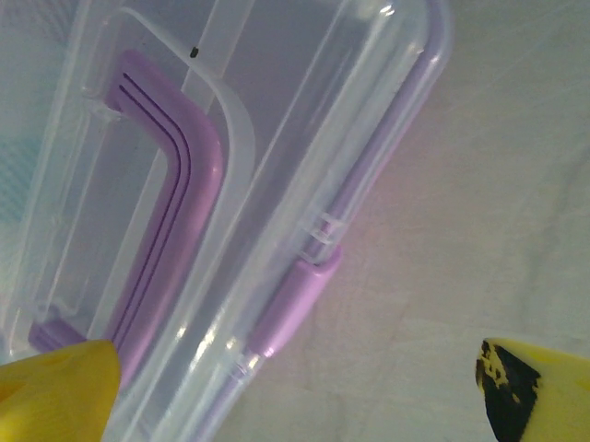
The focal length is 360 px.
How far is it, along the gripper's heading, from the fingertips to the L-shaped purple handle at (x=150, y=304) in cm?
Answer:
About 3.5 cm.
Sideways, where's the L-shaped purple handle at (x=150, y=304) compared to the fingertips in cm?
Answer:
About 5.2 cm left, I think.
